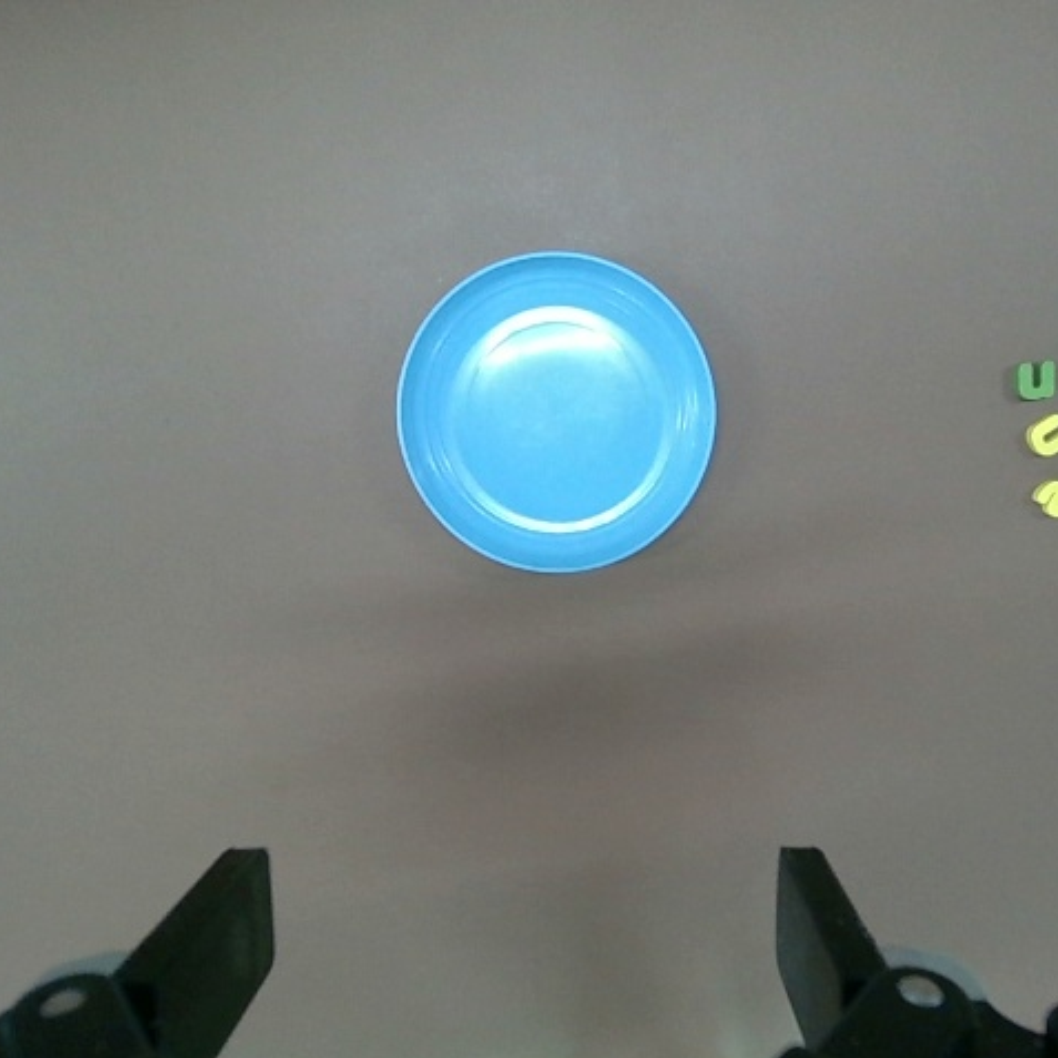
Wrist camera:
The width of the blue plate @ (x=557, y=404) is 19.7cm.
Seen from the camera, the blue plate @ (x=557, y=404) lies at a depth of 54.8cm.
